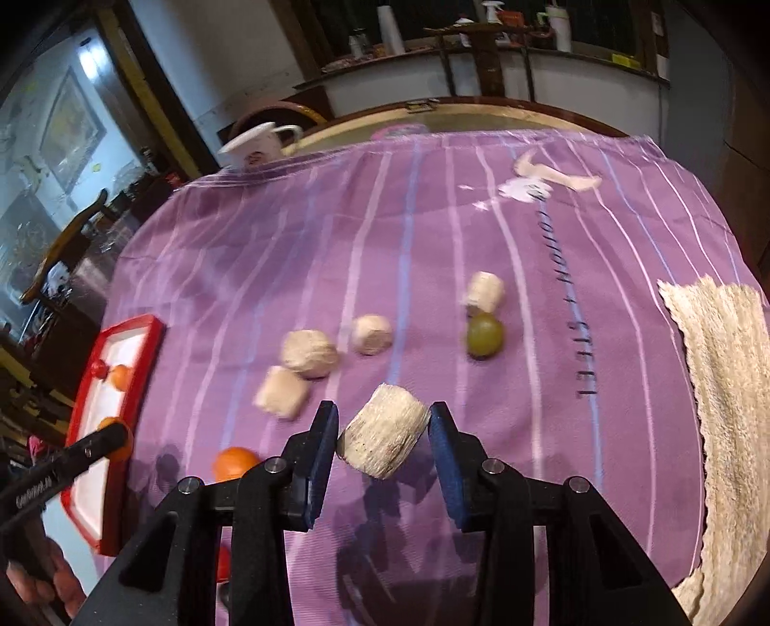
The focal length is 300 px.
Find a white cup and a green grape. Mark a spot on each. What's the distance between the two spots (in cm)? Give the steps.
White cup: pixel (258, 145), depth ≈ 36.7 cm
Green grape: pixel (485, 335), depth ≈ 16.8 cm
Gap across the image ≈ 38.9 cm
Depth gap = 36.7 - 16.8 = 19.9 cm
Distance = √(gap across the image² + depth gap²) = √(38.9² + 19.9²) = 43.7 cm
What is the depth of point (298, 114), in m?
1.237
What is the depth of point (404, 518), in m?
0.138
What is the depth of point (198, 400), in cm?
22.3
